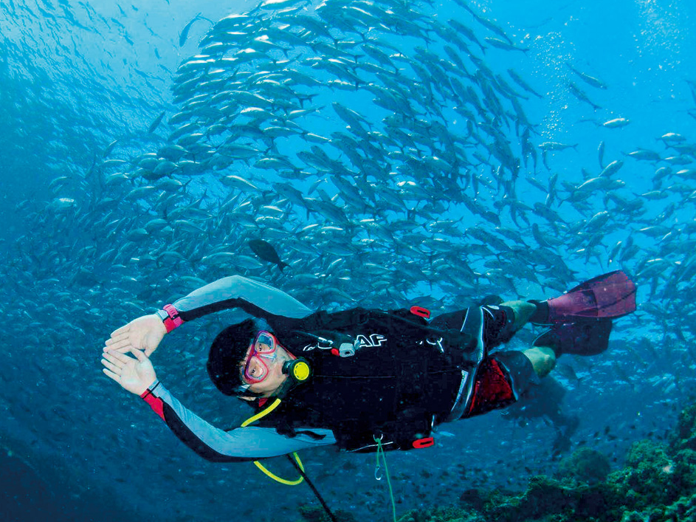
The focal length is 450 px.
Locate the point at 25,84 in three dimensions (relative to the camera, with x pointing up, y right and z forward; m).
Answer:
(9.20, -16.84, 24.11)

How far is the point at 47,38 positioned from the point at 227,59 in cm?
1600

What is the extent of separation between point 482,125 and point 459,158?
151 cm

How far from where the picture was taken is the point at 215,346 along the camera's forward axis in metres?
2.60

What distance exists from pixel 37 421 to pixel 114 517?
7.66 m

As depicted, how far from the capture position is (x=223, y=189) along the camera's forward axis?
924 inches

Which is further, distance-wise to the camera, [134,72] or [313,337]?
[134,72]

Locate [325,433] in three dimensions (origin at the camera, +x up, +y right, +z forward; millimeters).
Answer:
(-1170, -149, 3009)

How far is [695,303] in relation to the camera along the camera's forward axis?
16142 millimetres

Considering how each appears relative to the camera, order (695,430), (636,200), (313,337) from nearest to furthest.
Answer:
(313,337)
(695,430)
(636,200)

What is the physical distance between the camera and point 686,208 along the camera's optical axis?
18.3 metres

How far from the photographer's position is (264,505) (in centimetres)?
2735

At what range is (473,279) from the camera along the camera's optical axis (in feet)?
36.8

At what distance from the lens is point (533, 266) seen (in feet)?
39.5

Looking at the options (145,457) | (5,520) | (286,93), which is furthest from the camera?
(145,457)

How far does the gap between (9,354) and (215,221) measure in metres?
24.1

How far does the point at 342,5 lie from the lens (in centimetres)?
953

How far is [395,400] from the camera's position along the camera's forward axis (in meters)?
2.95

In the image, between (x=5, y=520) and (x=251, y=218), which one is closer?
(x=251, y=218)

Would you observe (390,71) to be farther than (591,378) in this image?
No

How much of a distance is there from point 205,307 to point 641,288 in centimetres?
2060

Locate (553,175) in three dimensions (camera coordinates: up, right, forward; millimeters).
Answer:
(2211, 5337, 11425)

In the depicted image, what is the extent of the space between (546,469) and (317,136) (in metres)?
13.6
